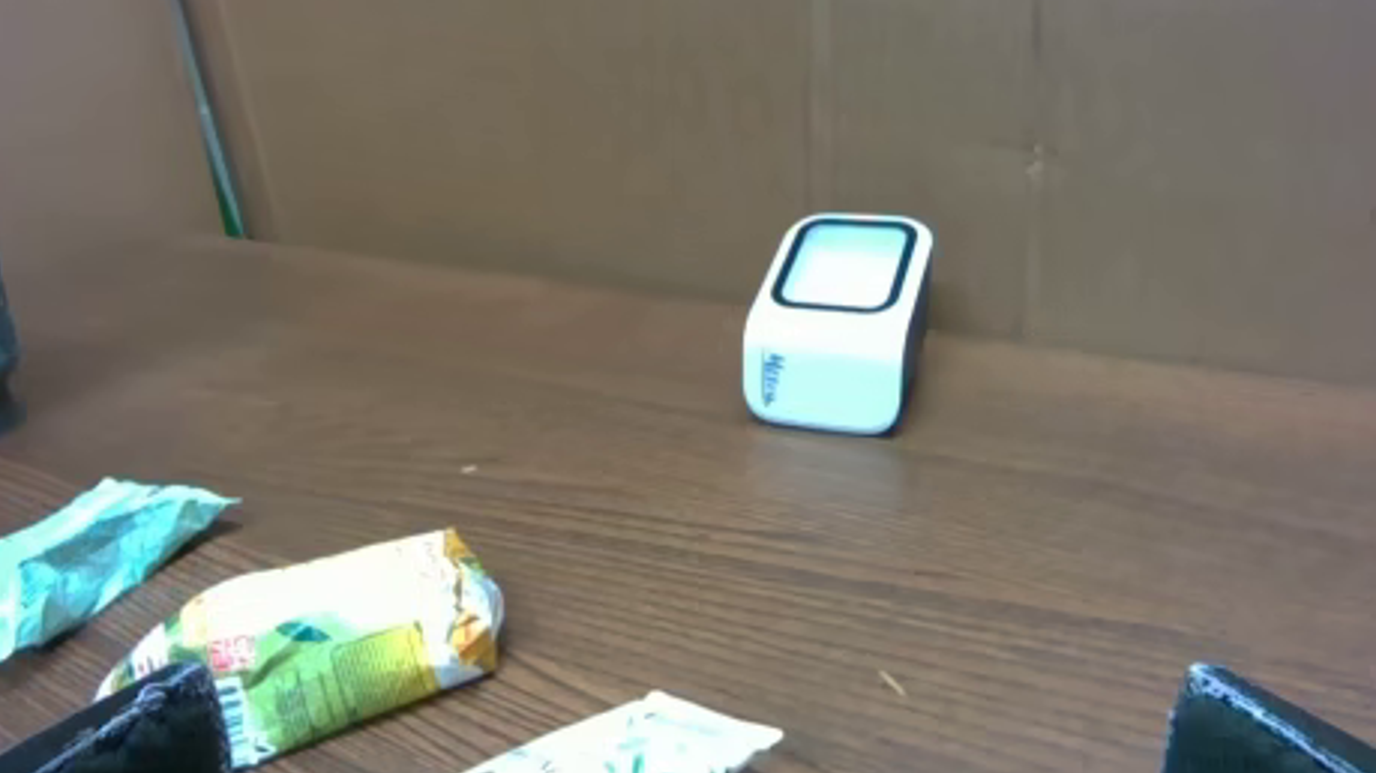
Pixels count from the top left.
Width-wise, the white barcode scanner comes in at 0.095m.
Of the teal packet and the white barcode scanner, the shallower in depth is the teal packet.
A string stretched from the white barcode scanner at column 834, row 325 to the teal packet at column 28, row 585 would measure 0.393m.
